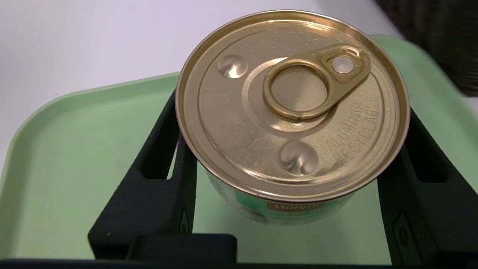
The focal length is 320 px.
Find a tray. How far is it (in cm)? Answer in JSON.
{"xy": [90, 126], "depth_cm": 20.2}
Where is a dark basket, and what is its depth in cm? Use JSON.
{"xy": [472, 5], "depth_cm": 15.2}
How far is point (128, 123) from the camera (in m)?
0.203
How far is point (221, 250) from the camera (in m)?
0.063
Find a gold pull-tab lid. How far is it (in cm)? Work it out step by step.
Location: (339, 60)
Opposite edges: (263, 98), (370, 67)
Size in the image = sqrt((370 - 263)**2 + (98 - 67)**2) = 111 px
Real size ~ 3.4 cm
Distance = focal length * real size / size in the image = 320 * 3.4 / 111 = 9.8 cm
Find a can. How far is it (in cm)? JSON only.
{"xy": [293, 110], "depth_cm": 8.9}
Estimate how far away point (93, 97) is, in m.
0.206
